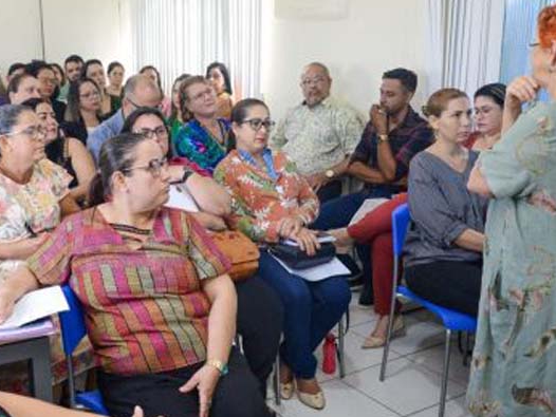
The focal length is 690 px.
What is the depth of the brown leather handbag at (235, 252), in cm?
264.5
